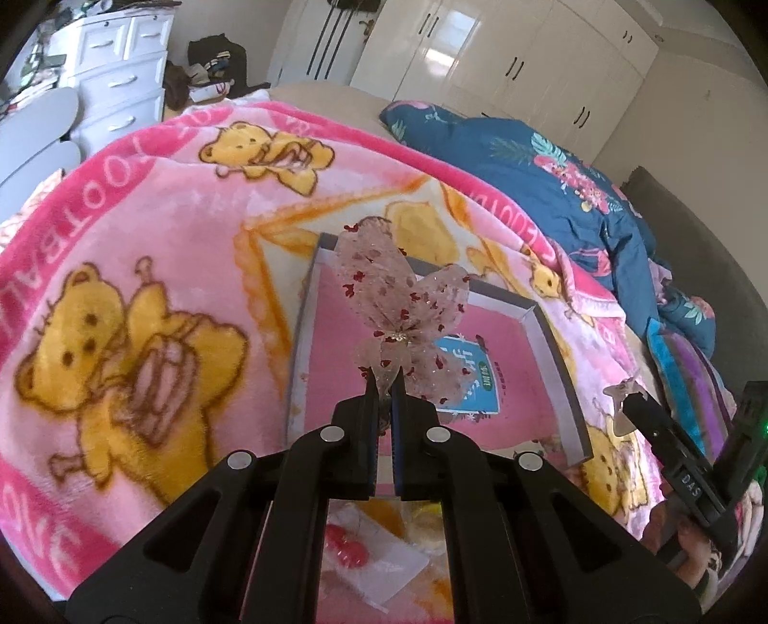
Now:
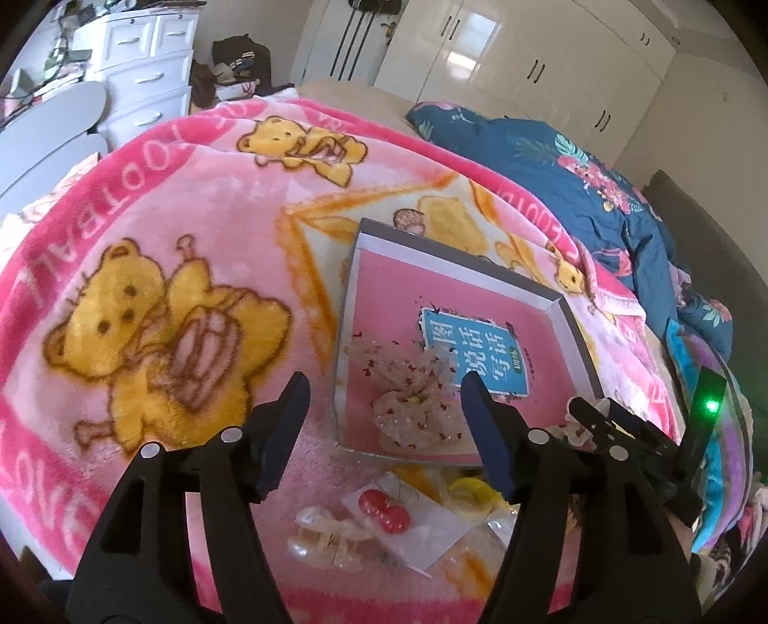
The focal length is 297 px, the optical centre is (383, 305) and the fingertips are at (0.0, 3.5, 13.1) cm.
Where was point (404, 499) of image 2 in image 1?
[363, 533]
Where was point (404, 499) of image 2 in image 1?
[363, 532]
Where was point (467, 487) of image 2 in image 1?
[433, 514]
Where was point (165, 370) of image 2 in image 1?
[126, 404]
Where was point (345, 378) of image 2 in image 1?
[303, 406]
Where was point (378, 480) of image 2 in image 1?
[338, 512]
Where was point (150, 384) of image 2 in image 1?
[112, 418]
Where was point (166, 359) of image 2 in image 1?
[126, 392]
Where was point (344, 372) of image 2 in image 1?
[301, 400]
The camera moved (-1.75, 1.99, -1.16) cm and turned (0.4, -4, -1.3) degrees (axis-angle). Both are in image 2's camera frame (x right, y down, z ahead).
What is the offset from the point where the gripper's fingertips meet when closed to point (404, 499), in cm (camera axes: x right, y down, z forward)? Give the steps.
Match in image 1: (363, 533)
Lens distortion: too large to triangulate
Depth by eye ~ 14.1 cm
Right of the camera ~ 1.2 cm
Down from the camera ~ 10.9 cm
Offset = (right, down, depth) - fingertips = (1.2, 10.9, 14.1) - (0.0, 3.5, 13.1) = (1.2, 7.4, 1.0) cm
Is that point where the fingertips would close? no
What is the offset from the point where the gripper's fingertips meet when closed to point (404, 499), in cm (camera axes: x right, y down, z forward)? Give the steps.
Match in image 1: (363, 532)
Lens distortion: too large to triangulate
Depth by eye ~ 14.2 cm
Right of the camera ~ 1.2 cm
Down from the camera ~ 11.0 cm
Offset = (right, down, depth) - fingertips = (1.2, 11.0, 14.2) - (0.0, 3.5, 13.1) = (1.2, 7.5, 1.1) cm
Is that point where the fingertips would close? no
